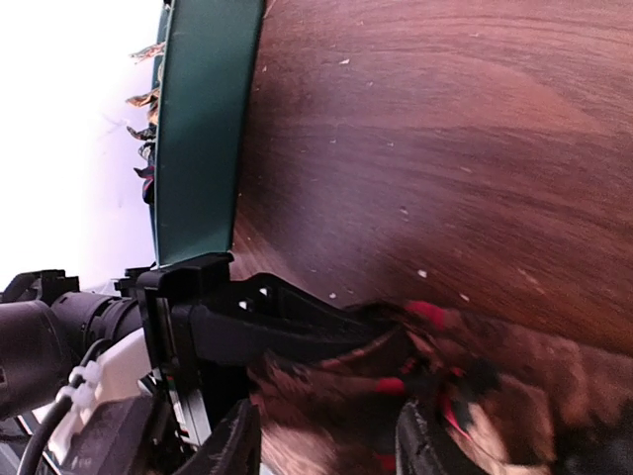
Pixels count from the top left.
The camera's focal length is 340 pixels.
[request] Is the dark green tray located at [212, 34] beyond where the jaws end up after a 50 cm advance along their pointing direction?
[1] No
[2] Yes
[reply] 1
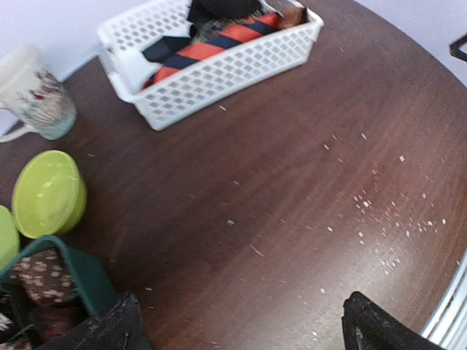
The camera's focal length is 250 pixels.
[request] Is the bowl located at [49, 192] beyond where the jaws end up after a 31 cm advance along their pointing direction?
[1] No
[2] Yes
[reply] 1
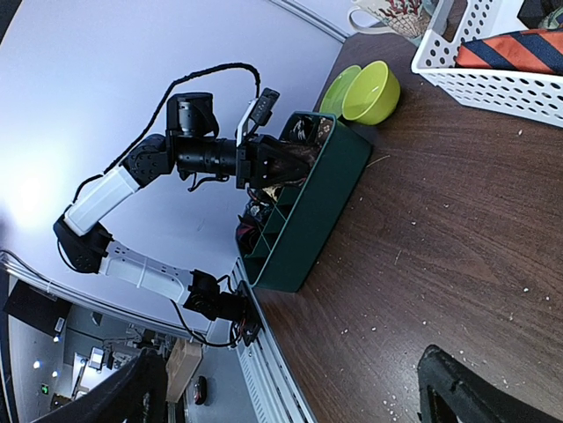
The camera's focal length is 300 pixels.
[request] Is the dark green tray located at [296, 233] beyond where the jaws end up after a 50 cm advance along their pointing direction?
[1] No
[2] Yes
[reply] 1
